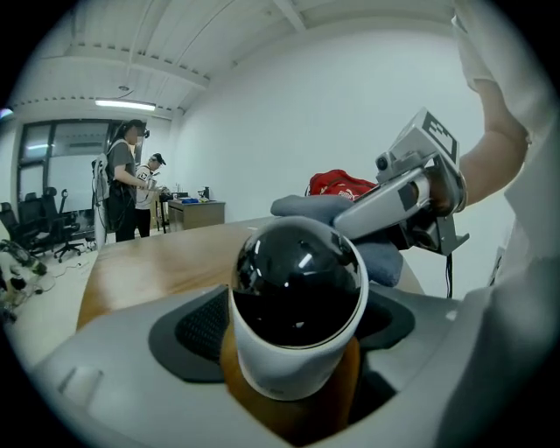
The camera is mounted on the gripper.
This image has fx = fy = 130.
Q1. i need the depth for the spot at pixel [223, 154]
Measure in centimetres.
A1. 136 cm

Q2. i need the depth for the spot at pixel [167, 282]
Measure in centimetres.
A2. 14 cm

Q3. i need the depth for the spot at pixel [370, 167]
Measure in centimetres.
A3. 68 cm

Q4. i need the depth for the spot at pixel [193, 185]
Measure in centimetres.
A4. 183 cm

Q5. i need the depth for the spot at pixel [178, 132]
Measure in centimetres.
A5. 218 cm

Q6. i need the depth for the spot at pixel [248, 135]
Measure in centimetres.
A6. 114 cm

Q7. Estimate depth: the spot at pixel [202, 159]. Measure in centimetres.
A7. 162 cm

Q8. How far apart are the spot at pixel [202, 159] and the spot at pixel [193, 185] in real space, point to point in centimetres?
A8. 45 cm

